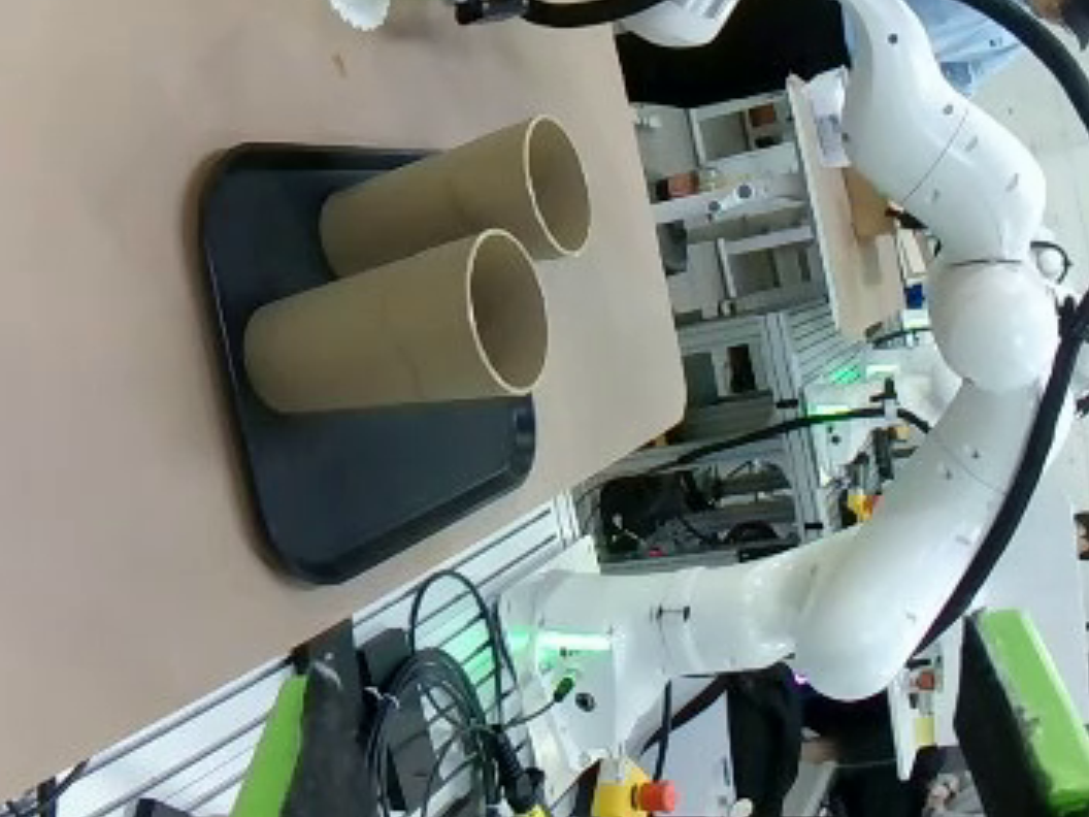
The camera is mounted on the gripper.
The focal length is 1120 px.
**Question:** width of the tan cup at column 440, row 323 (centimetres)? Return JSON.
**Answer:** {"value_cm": 7.1}

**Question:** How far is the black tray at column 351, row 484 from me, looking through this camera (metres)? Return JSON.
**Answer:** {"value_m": 0.680}

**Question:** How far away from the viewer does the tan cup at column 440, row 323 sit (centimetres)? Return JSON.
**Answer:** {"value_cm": 54.9}

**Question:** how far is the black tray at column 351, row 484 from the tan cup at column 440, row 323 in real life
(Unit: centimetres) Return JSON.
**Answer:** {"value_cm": 18.1}

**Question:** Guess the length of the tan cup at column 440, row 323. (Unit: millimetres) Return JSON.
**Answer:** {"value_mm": 169}

